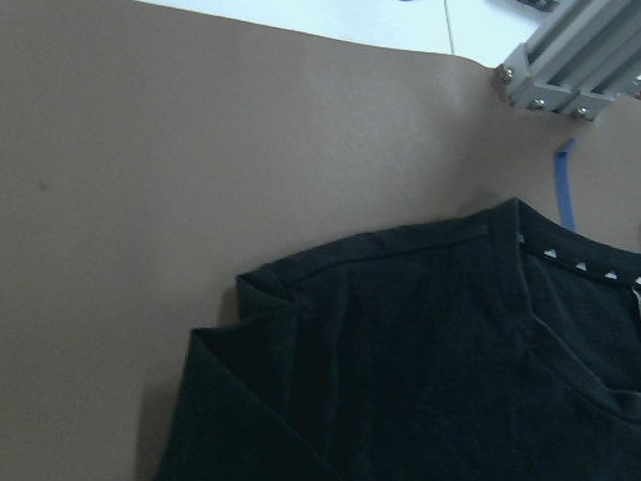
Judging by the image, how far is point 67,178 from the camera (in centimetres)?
26.3

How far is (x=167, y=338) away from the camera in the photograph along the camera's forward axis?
0.25 m

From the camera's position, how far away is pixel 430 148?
0.33 meters

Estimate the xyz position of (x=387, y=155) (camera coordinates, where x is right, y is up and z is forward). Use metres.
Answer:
(0.037, 0.047, 0.319)

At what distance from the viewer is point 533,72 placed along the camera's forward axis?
33.6cm

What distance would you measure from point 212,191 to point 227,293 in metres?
0.05

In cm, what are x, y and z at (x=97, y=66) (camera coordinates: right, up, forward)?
(-10.9, 8.5, 28.9)

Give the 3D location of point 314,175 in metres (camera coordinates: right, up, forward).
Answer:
(-0.003, 0.034, 0.300)

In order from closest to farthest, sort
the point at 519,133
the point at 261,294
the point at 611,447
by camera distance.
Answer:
the point at 261,294 < the point at 611,447 < the point at 519,133

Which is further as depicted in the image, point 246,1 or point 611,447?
point 246,1

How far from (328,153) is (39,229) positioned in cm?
14.2

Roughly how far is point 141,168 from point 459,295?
0.548 feet

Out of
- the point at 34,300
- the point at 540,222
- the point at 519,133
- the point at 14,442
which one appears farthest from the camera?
the point at 519,133

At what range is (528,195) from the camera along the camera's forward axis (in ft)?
1.11

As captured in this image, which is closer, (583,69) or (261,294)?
(261,294)

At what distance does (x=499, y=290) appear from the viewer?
29.8cm

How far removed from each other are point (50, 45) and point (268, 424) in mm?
207

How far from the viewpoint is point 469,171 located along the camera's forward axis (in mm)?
331

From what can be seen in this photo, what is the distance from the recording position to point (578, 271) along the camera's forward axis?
0.32 m

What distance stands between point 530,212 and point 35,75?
263mm

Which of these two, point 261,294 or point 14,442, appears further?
point 261,294

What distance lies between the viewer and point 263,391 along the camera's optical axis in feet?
0.81

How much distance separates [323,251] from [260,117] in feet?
0.26
